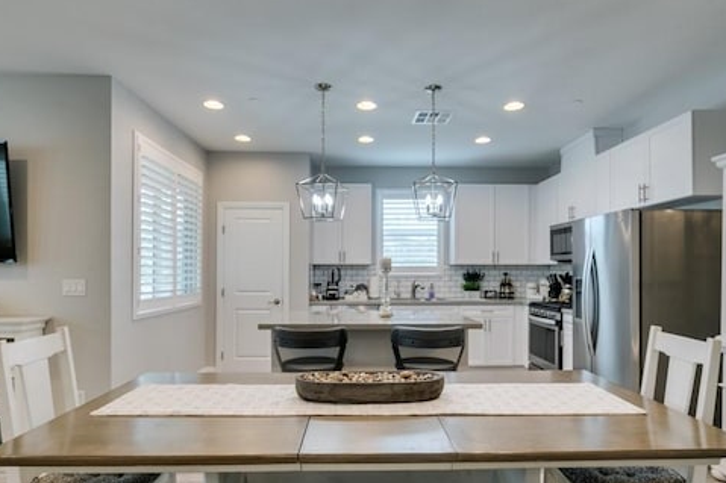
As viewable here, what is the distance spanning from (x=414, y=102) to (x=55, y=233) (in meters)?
2.81

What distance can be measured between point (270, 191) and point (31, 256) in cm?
274

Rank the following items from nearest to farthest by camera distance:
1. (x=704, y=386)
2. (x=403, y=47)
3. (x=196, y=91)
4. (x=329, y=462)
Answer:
1. (x=329, y=462)
2. (x=704, y=386)
3. (x=403, y=47)
4. (x=196, y=91)

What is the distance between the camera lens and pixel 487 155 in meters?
5.99

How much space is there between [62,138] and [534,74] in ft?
10.8

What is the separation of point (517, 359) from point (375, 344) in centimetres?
308

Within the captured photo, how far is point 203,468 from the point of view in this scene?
1.21 m

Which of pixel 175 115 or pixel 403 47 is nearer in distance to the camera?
pixel 403 47

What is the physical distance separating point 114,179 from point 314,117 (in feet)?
5.65

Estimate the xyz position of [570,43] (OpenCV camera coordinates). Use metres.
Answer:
(1.21, -1.15, 3.02)

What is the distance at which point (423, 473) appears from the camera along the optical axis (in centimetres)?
204

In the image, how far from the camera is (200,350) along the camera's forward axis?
5.55m

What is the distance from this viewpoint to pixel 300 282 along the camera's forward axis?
5844 millimetres

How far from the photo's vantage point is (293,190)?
588cm

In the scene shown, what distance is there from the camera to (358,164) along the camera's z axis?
255 inches

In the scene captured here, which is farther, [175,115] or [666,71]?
[175,115]

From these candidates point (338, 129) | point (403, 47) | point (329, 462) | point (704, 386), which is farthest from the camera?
point (338, 129)

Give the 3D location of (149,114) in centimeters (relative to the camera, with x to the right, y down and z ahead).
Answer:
(-176, -104, 426)

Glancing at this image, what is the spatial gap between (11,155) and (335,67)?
7.64 feet

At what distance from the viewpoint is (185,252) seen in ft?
17.1

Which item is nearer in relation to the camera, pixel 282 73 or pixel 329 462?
pixel 329 462

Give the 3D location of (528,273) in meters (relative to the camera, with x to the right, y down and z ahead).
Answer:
(2.16, 0.42, 6.60)

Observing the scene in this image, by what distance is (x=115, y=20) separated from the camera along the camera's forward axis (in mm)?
2801
